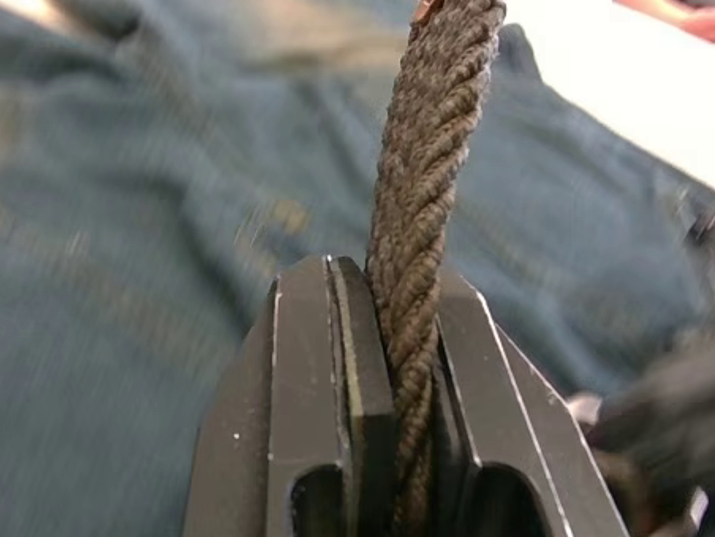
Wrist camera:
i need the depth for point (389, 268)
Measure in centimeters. 7.1 centimeters
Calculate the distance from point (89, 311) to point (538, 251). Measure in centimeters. 18.9 centimeters
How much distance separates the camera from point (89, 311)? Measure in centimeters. 18.8 centimeters
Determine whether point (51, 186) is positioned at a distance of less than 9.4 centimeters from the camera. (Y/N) N
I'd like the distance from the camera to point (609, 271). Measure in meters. 0.282 meters
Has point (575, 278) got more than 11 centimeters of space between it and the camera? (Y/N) Y
